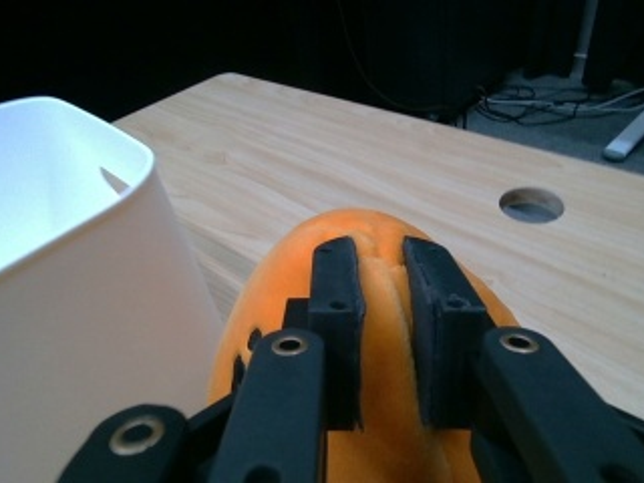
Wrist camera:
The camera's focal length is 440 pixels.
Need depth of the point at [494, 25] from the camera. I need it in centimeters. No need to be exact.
From where the picture was taken, the point at [494, 25] is about 168 centimeters away.

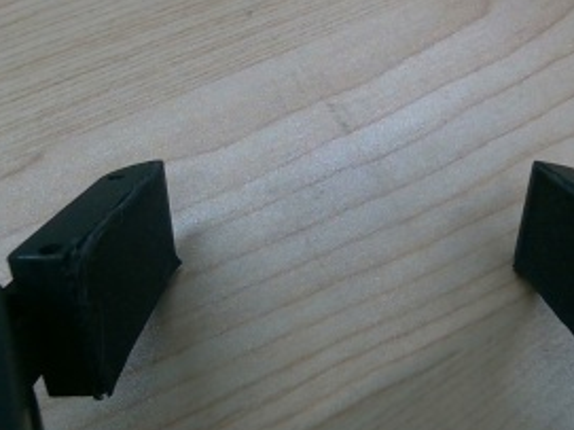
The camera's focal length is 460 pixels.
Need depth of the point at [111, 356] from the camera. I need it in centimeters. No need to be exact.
From where the picture was taken, the point at [111, 356] is about 8 centimeters away.

